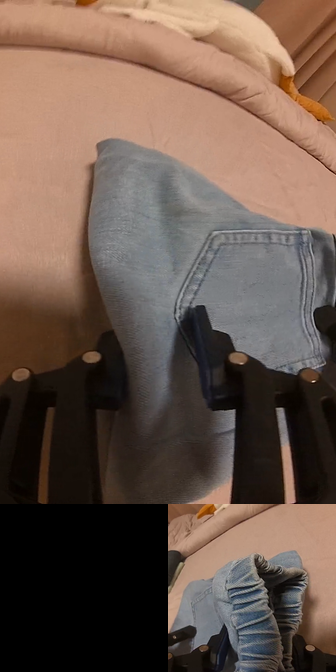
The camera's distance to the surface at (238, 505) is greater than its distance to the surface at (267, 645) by 342 mm.
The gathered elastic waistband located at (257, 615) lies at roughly 77 mm from the camera.
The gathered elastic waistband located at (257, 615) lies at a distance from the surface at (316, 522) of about 247 mm.
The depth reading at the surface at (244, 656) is 71 mm.
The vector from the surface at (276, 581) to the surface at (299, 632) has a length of 63 mm.
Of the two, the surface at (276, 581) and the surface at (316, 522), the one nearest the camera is the surface at (276, 581).
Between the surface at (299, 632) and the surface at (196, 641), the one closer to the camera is the surface at (299, 632).
